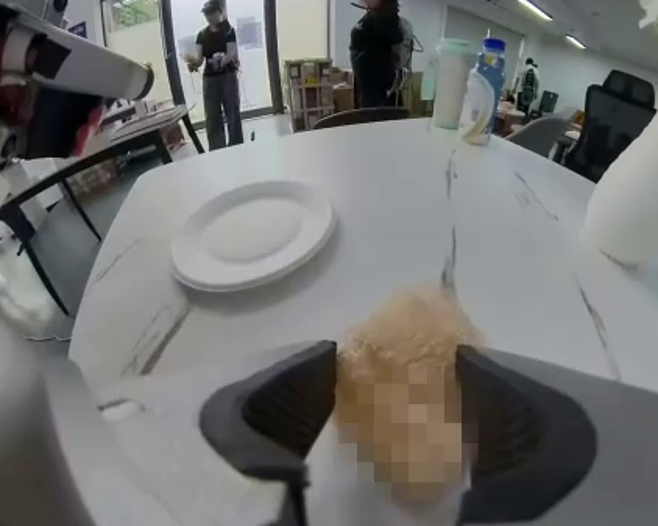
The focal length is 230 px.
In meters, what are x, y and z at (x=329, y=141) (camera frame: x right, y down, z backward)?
(-0.007, -0.209, -0.379)

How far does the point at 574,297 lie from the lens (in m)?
0.12

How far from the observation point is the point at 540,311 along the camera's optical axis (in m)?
0.12

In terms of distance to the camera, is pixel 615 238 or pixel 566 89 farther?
pixel 566 89

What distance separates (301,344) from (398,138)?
38.6 centimetres

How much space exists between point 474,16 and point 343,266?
577.5 centimetres

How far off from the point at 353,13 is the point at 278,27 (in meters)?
1.19

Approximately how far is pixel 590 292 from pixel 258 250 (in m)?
0.28

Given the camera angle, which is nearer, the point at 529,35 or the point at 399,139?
the point at 399,139

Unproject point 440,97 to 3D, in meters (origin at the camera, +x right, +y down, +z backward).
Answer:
(0.220, -0.352, -0.380)

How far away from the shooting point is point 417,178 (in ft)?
0.87

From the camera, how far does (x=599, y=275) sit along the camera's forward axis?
0.12 meters

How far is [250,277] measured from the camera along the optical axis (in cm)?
16.8

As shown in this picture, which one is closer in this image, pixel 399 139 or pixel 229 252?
pixel 229 252

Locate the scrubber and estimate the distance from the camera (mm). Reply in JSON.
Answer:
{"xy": [403, 367], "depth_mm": 99}

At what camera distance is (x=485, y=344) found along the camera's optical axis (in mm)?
118

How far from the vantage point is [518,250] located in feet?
0.53

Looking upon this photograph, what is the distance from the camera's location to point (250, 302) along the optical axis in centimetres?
16.6
